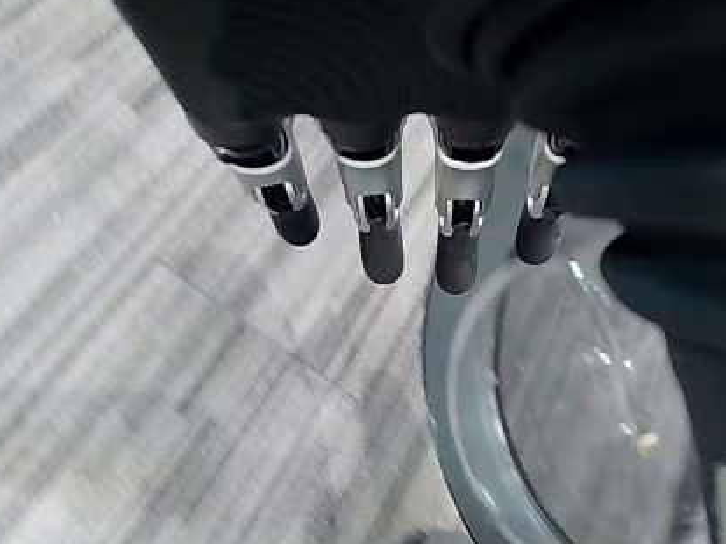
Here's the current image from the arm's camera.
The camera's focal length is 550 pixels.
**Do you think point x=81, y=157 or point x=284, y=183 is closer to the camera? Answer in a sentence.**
It looks like point x=284, y=183 is nearer.

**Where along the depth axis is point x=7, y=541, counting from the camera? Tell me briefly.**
Close to 523 mm.

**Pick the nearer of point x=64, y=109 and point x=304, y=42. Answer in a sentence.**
That would be point x=304, y=42.

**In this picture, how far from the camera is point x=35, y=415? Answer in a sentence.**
It's 560 mm away.

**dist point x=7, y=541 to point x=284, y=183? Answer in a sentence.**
The distance is about 555 mm.

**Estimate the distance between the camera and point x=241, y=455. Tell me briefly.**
Close to 630 mm.

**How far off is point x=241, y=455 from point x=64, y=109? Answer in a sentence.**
That's roughly 403 mm.

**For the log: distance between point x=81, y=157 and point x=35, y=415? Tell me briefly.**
Somewhere around 265 mm.

